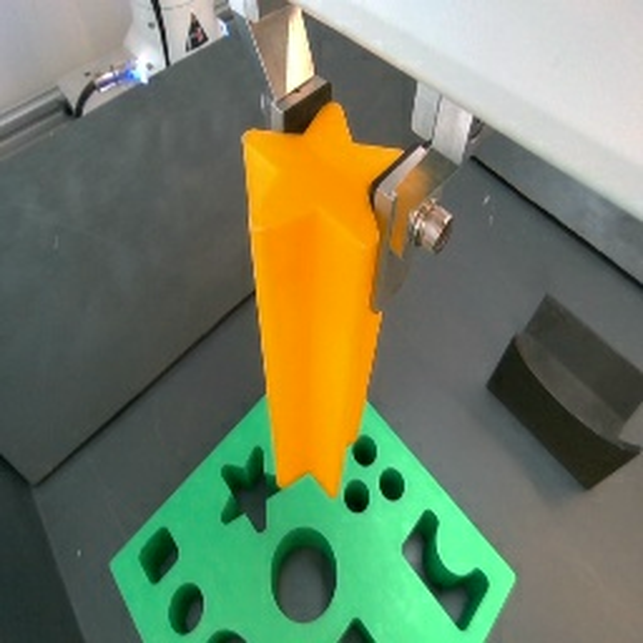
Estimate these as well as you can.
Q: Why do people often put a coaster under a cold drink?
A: It keeps moisture from the glass from marking the table.
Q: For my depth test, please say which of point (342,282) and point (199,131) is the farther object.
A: point (199,131)
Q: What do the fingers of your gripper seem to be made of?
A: Mostly metal
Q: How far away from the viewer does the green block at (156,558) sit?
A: 337mm
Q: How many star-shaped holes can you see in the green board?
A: Just one
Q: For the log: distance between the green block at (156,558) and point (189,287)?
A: 211mm
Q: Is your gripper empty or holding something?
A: It is holding an orange star-shaped piece.
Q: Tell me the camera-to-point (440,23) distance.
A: 70mm
